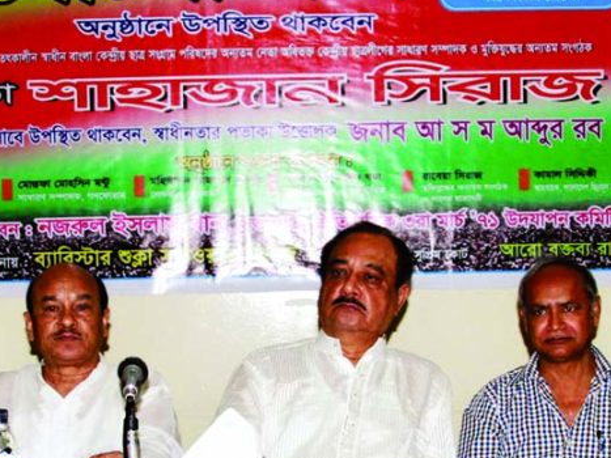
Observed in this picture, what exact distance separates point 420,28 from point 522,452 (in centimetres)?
169

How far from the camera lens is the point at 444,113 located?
16.5 feet

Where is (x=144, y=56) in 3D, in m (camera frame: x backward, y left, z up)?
(-5.01, 0.61, 0.65)

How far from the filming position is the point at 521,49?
503cm

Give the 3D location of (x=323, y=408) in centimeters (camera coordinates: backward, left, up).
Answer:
(-429, -6, -58)

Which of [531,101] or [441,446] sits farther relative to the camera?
[531,101]

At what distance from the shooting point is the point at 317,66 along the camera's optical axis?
16.5 ft

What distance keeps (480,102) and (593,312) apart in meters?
1.03

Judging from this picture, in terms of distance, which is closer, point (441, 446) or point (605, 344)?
point (441, 446)

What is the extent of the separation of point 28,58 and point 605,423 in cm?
247

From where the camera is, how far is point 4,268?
4.97 meters

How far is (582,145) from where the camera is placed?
5.02 metres

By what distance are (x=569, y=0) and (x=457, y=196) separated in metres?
0.84

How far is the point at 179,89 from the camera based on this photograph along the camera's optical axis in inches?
197

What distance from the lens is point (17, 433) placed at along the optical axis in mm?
4285

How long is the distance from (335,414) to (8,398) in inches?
42.3

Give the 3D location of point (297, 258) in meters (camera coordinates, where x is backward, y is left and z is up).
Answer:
(-5.01, 0.03, -0.11)

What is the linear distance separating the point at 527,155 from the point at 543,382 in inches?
41.4

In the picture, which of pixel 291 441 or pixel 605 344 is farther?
pixel 605 344

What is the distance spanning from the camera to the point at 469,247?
501 centimetres

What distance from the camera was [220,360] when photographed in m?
5.04
